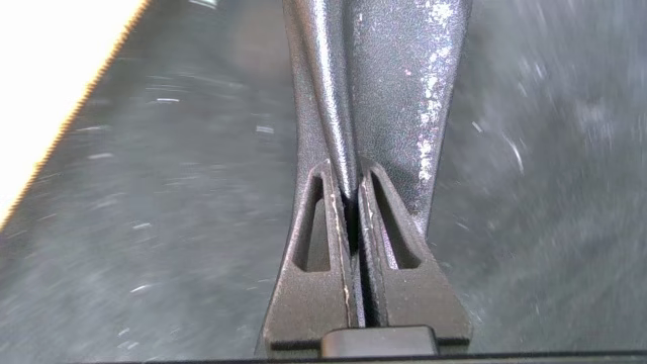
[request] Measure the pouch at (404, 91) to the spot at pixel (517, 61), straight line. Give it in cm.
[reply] 9.4 cm
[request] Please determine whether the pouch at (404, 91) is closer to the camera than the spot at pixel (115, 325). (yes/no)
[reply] Yes
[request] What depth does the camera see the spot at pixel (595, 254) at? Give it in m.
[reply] 0.195 m
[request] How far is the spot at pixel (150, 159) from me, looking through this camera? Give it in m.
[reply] 0.202 m
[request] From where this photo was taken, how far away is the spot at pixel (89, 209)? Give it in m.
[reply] 0.211 m
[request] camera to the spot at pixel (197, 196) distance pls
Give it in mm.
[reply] 205 mm
